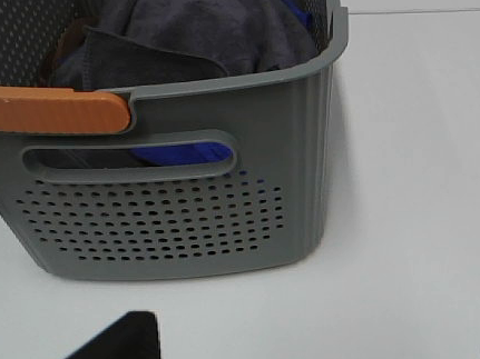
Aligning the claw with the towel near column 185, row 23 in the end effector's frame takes 115 millimeters left and 49 millimeters up.
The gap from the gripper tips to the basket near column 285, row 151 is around 220 millimeters.
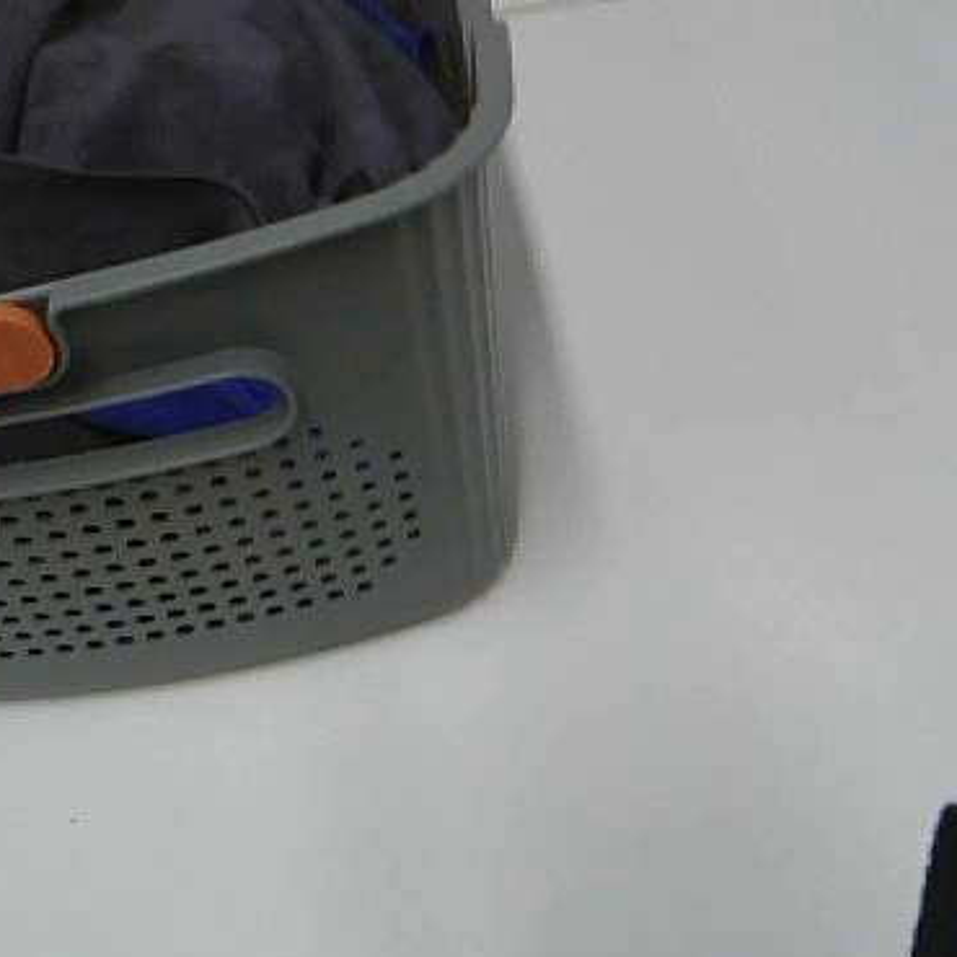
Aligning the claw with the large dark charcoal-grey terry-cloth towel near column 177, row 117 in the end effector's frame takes 85 millimeters left and 58 millimeters up.
